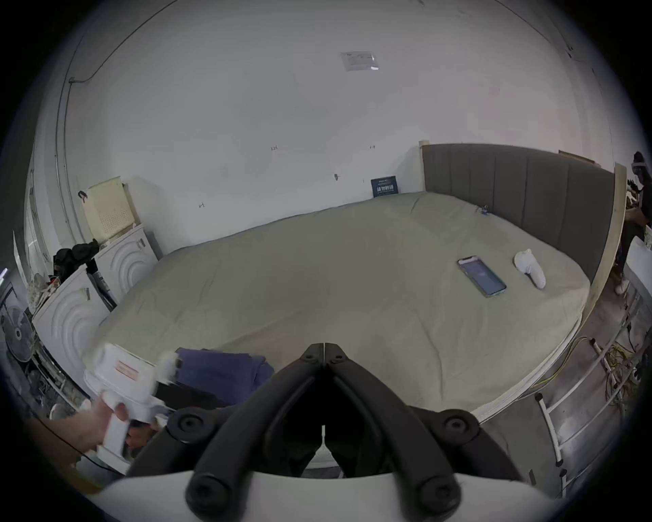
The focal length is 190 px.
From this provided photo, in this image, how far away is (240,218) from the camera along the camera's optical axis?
1.250m

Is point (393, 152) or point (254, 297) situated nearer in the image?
point (254, 297)

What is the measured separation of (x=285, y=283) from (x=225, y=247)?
0.634m

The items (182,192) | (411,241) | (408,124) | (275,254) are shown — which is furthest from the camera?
(182,192)

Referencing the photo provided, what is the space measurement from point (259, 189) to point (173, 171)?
2.406 ft

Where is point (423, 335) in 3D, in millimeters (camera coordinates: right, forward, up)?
(174, 302, -133)

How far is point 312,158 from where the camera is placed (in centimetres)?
110.4

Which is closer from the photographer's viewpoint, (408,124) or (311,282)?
(311,282)

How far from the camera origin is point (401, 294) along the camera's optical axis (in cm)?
40.2

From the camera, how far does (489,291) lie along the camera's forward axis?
1.070 ft

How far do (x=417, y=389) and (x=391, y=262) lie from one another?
1.136 feet

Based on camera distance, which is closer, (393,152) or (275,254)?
(275,254)

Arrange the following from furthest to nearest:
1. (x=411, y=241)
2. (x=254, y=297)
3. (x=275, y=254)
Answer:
(x=275, y=254) > (x=411, y=241) > (x=254, y=297)

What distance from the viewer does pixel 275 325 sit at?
40.3cm

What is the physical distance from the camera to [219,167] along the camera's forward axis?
3.519 feet

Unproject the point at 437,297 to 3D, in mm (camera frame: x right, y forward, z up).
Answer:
(238, 367, -77)

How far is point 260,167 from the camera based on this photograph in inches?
43.46

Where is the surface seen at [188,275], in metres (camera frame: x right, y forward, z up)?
(-0.644, 0.756, -0.067)

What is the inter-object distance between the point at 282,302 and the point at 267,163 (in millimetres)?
998

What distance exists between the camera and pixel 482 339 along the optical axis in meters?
0.252

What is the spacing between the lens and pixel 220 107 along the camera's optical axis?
868mm

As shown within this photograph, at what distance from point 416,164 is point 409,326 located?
1219 mm

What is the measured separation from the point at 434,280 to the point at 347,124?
1.088 m
